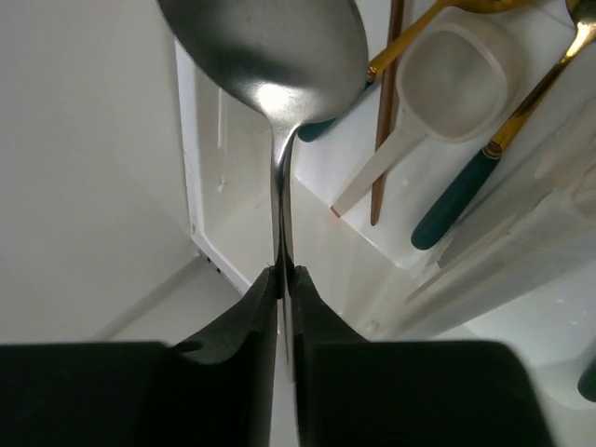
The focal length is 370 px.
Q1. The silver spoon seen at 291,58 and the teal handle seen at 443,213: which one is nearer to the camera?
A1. the silver spoon

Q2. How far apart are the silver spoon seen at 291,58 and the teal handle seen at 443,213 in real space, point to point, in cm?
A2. 14 centimeters

